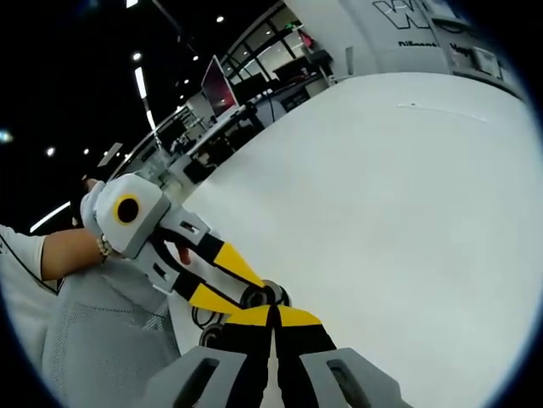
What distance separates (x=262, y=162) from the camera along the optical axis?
1.245 feet

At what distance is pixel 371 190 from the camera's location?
0.176m

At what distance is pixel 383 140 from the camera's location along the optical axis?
0.724ft

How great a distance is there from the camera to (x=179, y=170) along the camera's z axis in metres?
3.112

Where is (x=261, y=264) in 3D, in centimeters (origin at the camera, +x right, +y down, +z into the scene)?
(-1.3, 5.2, 18.7)

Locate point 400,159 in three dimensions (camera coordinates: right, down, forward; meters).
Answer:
(0.162, -0.073, 0.179)

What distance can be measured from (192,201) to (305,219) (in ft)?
1.243

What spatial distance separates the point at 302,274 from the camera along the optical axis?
15.4 centimetres

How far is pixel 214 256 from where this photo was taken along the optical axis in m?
0.146

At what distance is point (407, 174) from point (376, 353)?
181 mm

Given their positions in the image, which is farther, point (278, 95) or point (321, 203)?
point (278, 95)

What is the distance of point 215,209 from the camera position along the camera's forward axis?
34.1 centimetres

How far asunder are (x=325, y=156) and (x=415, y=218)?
0.178 meters

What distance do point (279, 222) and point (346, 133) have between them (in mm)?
215

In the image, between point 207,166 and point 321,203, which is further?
point 207,166

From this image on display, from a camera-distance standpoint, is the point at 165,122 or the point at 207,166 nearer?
the point at 207,166

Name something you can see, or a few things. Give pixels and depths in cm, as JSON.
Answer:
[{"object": "held wheel", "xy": [264, 296], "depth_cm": 13.6}]

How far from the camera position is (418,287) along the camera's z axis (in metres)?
0.091
